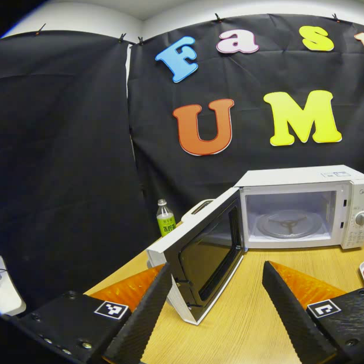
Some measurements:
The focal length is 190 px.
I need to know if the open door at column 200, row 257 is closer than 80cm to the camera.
Yes
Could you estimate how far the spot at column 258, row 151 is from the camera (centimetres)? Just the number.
76.6
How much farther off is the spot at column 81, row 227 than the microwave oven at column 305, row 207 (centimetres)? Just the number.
21.7
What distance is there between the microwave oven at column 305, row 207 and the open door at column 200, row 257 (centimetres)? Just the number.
48.1
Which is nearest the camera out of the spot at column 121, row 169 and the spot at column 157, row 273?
spot at column 157, row 273
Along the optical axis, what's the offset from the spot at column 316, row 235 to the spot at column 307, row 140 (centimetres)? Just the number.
22.8
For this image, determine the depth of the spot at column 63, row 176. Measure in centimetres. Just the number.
72.7
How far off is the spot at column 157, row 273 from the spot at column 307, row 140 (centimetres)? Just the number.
83.2
